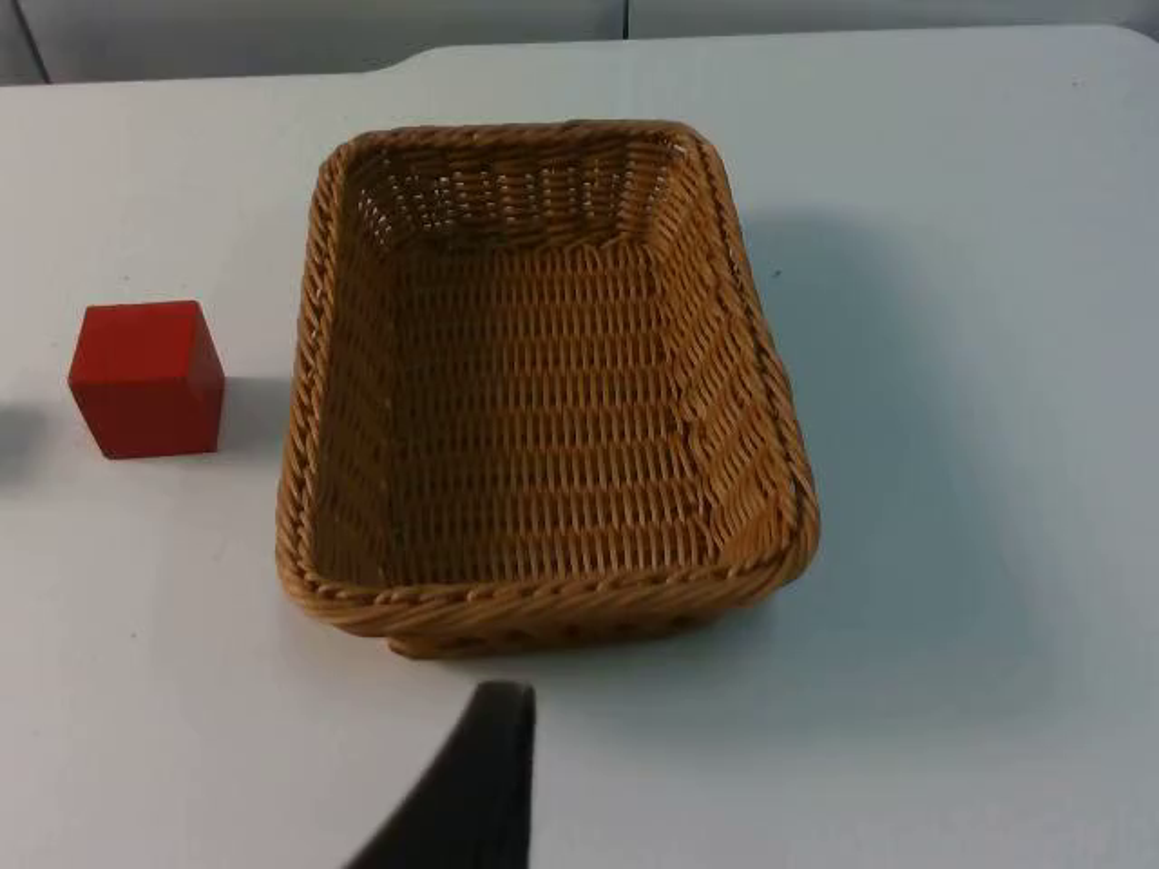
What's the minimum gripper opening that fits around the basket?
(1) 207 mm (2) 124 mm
1
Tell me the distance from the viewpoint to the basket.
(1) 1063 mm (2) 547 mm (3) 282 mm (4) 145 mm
2
